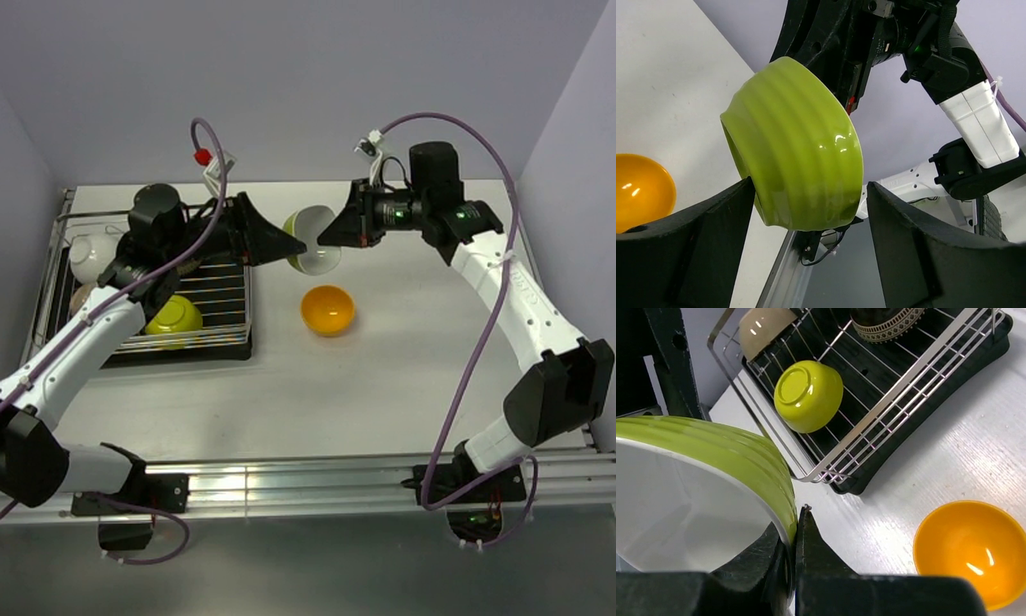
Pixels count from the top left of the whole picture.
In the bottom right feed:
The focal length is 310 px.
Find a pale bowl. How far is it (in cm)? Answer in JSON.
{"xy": [764, 327], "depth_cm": 48.3}
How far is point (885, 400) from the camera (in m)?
0.312
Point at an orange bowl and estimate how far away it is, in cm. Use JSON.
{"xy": [972, 551], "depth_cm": 34.5}
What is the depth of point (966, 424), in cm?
39.7
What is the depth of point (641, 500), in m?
0.158
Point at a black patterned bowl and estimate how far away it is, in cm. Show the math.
Location: (886, 309)
Edge pixels: (852, 317), (920, 317)
Apparent span = 920 − 852 = 68 px
Actual span ≈ 9.0 cm
Distance from the camera = focal length × actual span ÷ apparent span = 310 × 9.0 ÷ 68 = 41.0 cm
